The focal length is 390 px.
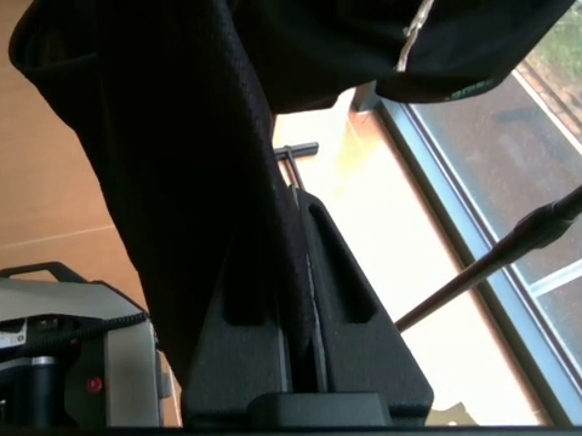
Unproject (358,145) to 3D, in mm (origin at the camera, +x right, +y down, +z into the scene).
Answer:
(231, -255, 1413)

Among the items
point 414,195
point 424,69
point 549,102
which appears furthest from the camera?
point 414,195

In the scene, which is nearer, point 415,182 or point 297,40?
point 297,40

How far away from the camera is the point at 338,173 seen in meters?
1.343

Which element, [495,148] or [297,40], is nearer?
[297,40]

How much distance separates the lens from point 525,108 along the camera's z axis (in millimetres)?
1112

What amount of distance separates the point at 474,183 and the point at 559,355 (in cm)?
54.9

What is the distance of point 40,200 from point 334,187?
945 millimetres

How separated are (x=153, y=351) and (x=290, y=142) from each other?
86.3 centimetres

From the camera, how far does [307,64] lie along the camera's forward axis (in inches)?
26.12

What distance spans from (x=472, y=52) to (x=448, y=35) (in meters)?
0.054

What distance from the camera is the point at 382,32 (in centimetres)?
61.8

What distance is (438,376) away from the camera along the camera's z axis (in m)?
1.078

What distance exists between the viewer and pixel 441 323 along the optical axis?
3.741 feet

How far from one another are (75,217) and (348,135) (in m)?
0.963

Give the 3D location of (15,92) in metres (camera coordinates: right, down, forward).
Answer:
(-1.029, -0.470, 1.347)

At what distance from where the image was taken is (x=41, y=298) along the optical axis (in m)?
0.802

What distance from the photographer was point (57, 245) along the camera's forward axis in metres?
1.096

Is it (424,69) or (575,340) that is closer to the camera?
(424,69)

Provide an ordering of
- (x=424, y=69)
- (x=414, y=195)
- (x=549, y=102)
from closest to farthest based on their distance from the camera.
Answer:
(x=424, y=69) < (x=549, y=102) < (x=414, y=195)

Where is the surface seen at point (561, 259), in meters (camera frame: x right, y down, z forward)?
(0.748, 0.116, 1.161)

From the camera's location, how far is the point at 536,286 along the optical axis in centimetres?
120.5

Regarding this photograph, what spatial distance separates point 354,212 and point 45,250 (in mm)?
953
